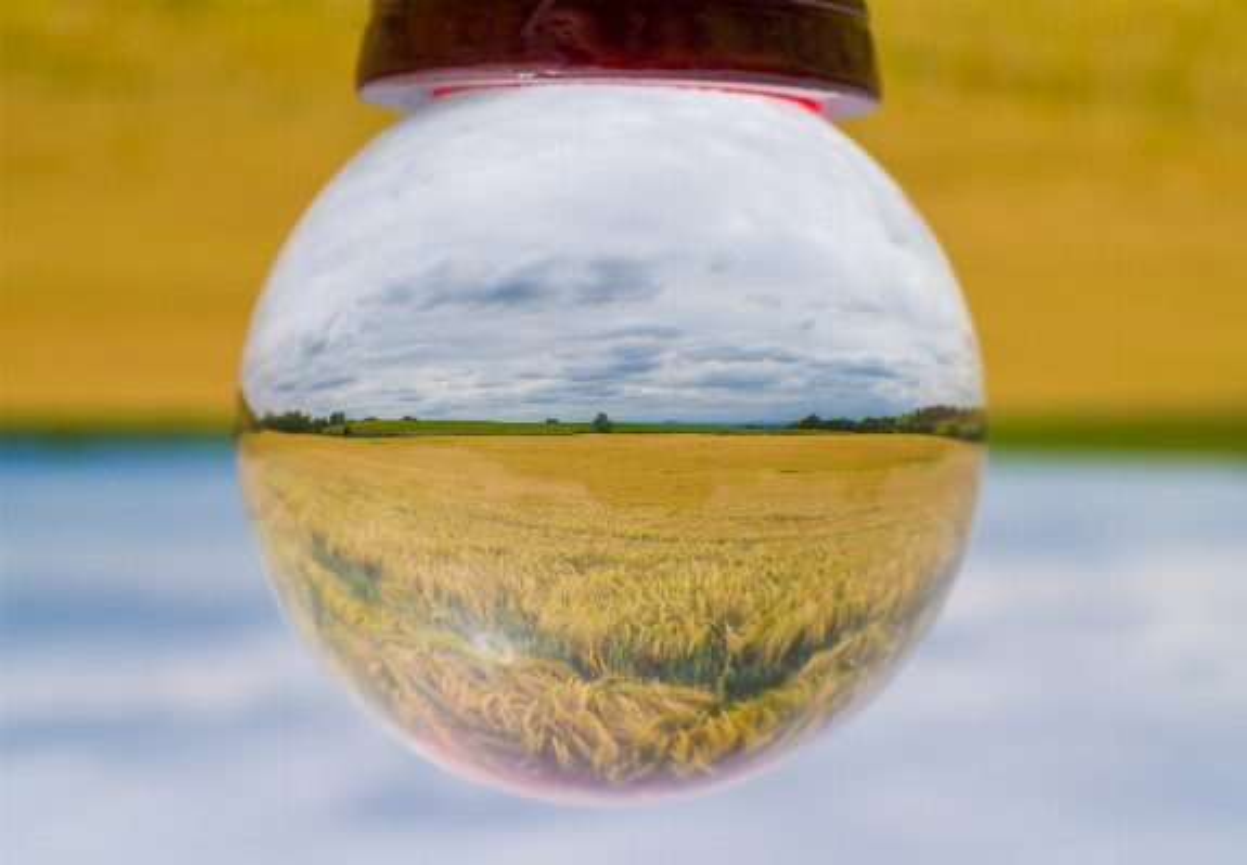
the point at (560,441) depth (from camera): 23 cm
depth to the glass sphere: 23 cm
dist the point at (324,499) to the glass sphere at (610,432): 4 cm
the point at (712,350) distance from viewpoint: 23 cm
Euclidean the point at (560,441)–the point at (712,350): 2 cm
